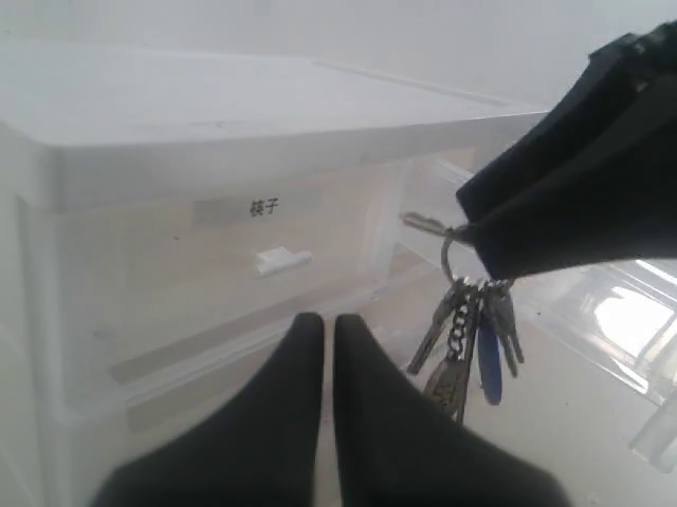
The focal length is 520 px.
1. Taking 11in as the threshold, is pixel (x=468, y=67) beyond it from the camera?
Yes
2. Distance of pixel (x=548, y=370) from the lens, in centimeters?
48.6cm
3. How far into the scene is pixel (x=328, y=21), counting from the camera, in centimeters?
54.9cm
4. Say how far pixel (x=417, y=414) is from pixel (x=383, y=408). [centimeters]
0.5cm
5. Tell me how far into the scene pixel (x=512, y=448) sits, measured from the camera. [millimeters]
388mm
